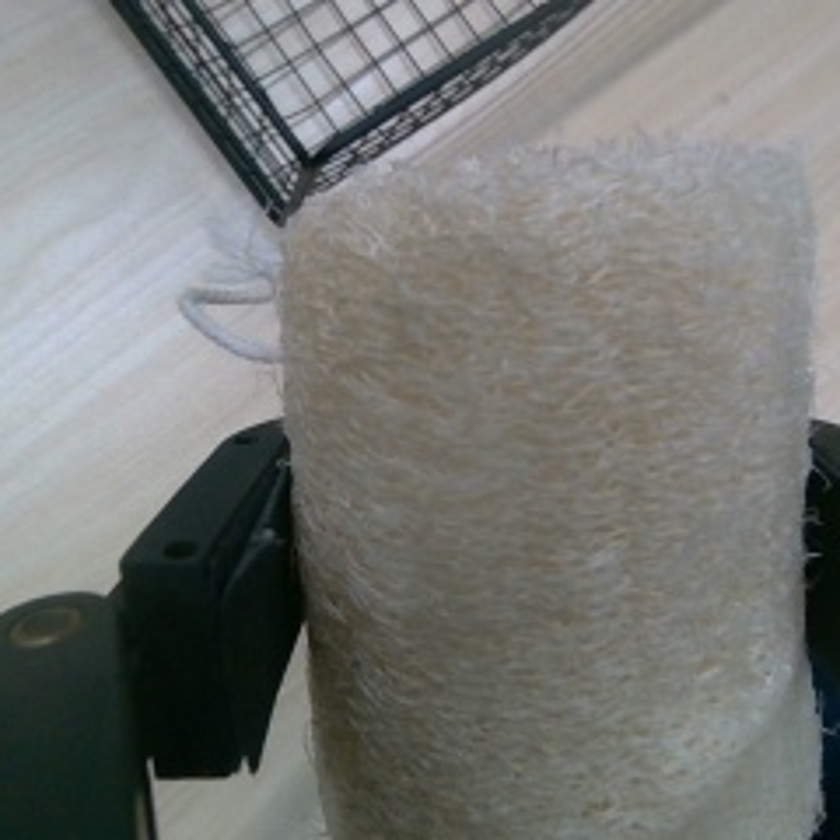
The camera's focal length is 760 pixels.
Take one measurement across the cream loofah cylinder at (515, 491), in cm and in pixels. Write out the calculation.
True size ≈ 5.1 cm
Opposite edges: (294, 495), (802, 488)
Size in the image = √((802 - 294)² + (495 - 488)²) = 508 px
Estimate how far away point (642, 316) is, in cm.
6.4
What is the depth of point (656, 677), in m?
0.069
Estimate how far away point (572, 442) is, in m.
0.065
